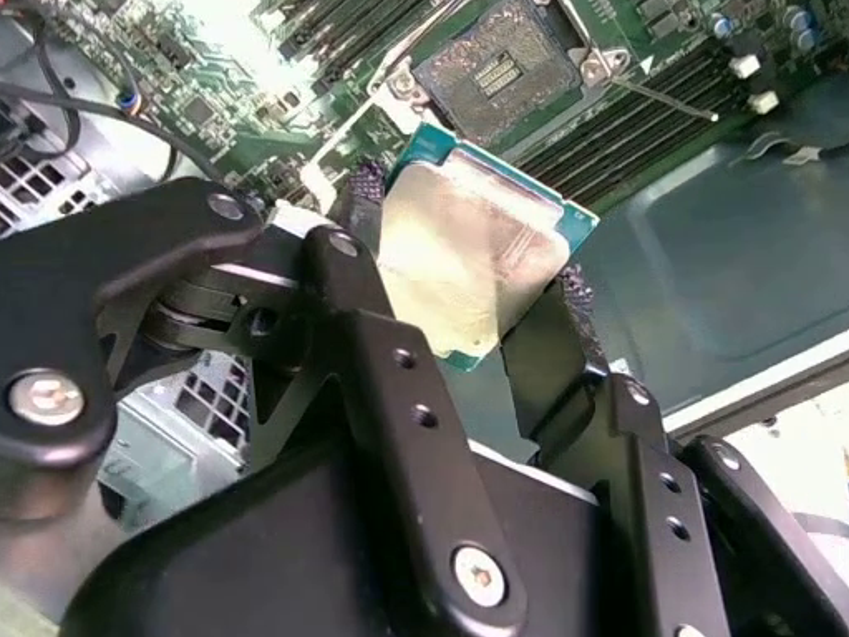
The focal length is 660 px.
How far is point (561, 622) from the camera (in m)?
0.071
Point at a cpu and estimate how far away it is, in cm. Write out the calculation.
Pixel: (465, 266)
Edges: (383, 197), (535, 298)
Size in pixels = √((535 - 383)² + (298 - 197)²) = 182 px
True size ≈ 4.2 cm
Distance = focal length × true size / size in pixels = 660 × 4.2 / 182 = 15.2 cm
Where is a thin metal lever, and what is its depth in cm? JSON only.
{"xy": [693, 108], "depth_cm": 30.1}
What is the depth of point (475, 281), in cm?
14.8
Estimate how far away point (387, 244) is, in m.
0.143
